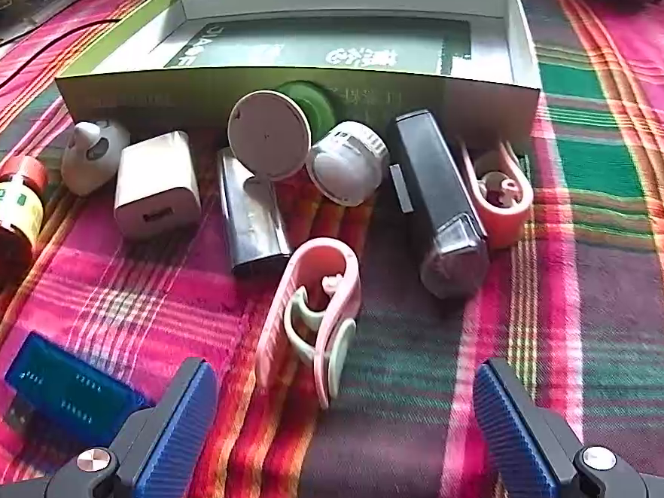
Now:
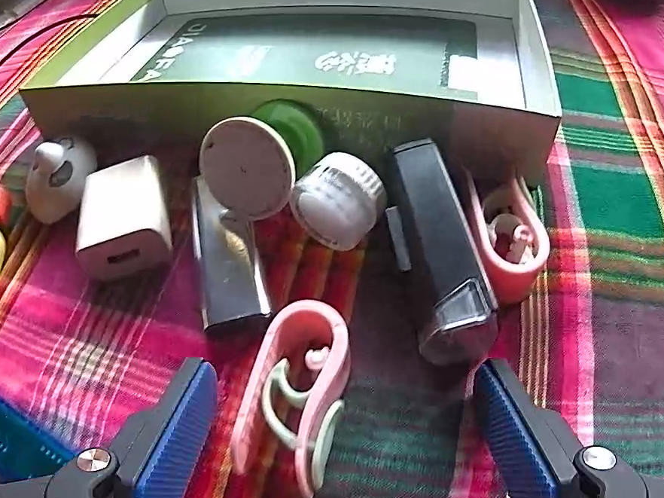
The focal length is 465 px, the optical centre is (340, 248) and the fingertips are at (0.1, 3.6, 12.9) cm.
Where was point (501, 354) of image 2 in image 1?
[493, 287]
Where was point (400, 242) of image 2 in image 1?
[403, 190]
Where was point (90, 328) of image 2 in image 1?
[124, 279]
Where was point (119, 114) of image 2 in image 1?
[149, 100]
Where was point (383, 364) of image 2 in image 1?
[389, 296]
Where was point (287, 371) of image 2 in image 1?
[305, 297]
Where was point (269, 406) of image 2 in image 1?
[290, 325]
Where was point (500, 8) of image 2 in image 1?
[492, 8]
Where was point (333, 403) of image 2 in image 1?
[346, 319]
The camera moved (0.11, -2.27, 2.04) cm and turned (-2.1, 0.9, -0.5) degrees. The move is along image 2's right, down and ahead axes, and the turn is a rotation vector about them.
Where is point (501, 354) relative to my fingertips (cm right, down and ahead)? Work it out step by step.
Same point in image 1: (493, 287)
Lens distortion: small
Without the rotation = (493, 287) rotated by (2.1, -0.9, 0.5) degrees = (484, 271)
Parallax in y = 271 − 354 = -83 px
Pixels from centre = 271 − 248 = 23 px
Depth = (focal length × move down − pixels from centre × move ahead) / parallax = (465 × (-2.27) − 23 × 2.04) / (-83) = (-1055.55 − 46.92) / (-83) = -1102.47 / (-83) = 13.3 cm
Right of the camera ≈ 4.9 cm
Down from the camera ≈ 3.3 cm
Offset = (right, down, depth) − fingertips = (4.9, 3.3, 13.3) − (0.1, 3.6, 12.9) = (4.8, -0.3, 0.4) cm
Between the fingers? maybe
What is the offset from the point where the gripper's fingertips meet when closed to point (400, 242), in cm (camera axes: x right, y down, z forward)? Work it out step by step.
Same point in image 1: (403, 190)
Lens distortion: small
Without the rotation = (403, 190) rotated by (2.1, -0.9, 0.5) degrees = (396, 173)
Parallax in y = 173 − 242 = -69 px
Pixels from centre = 173 − 248 = -75 px
Depth = (focal length × move down − pixels from centre × move ahead) / parallax = (465 × (-2.27) − (-75) × 2.04) / (-69) = (-1055.55 − (-153)) / (-69) = -902.55 / (-69) = 13.1 cm
Right of the camera = (x − centre x) × depth / focal length = (400 − 340) × 13.1 / 465 = 1.7 cm
Down from the camera = (y − centre y) × depth / focal length = (242 − 248) × 13.1 / 465 = -0.2 cm
Offset = (right, down, depth) − fingertips = (1.7, -0.2, 13.1) − (0.1, 3.6, 12.9) = (1.6, -3.8, 0.2) cm
Between the fingers? no
